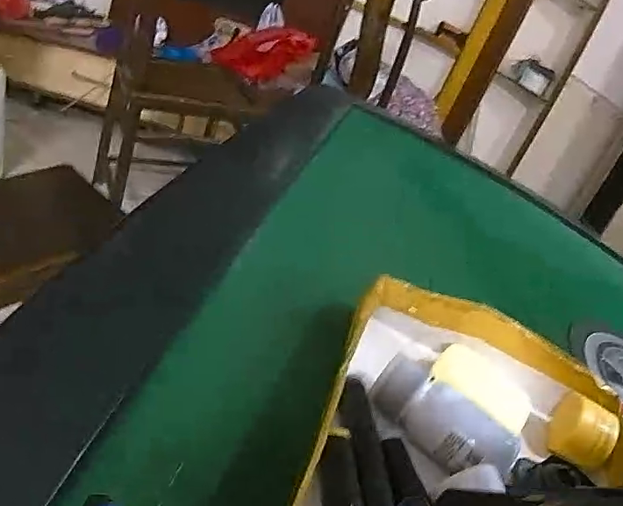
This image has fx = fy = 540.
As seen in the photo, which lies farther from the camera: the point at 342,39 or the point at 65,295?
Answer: The point at 342,39
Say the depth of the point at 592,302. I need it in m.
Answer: 0.55 metres
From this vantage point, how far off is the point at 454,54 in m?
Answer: 2.17 metres
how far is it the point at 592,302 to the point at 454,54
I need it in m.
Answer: 1.88 metres
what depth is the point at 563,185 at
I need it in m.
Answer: 2.30 metres
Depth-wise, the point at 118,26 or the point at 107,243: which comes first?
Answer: The point at 107,243
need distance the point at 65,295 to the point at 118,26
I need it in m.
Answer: 2.36 metres
